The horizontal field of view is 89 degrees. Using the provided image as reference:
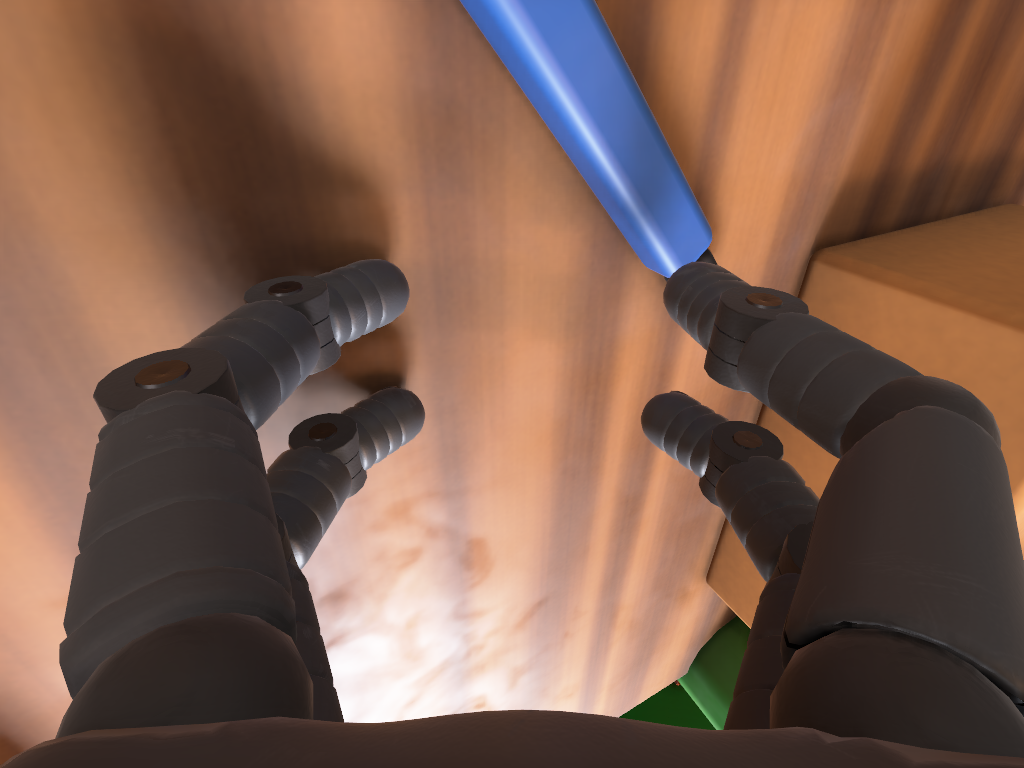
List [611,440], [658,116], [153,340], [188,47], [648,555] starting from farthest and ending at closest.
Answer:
[648,555]
[611,440]
[658,116]
[153,340]
[188,47]

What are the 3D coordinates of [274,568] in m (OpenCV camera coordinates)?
(-0.025, 0.019, 0.055)

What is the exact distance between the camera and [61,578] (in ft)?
0.429

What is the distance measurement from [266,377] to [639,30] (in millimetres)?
125

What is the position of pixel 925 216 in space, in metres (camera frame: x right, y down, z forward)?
(0.195, -0.079, 0.244)

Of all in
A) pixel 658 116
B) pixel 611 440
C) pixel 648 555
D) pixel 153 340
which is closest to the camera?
pixel 153 340

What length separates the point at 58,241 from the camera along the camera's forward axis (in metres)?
0.098

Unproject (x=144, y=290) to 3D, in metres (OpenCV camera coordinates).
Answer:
(-0.077, -0.020, 0.109)

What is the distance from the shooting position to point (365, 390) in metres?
0.146

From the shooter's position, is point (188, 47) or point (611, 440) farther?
point (611, 440)

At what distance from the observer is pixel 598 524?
240 mm

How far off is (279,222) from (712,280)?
0.314 feet

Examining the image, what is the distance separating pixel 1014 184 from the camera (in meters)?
0.271

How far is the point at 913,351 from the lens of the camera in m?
0.188

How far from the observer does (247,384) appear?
0.275 feet

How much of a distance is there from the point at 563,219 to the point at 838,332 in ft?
0.272

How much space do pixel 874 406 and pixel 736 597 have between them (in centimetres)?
27.4

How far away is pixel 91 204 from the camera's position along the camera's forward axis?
98 millimetres

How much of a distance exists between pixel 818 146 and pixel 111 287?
218 mm

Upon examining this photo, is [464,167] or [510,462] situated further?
[510,462]

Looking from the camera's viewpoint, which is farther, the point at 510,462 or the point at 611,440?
the point at 611,440

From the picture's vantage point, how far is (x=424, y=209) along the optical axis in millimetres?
129

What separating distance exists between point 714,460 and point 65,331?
0.470 ft
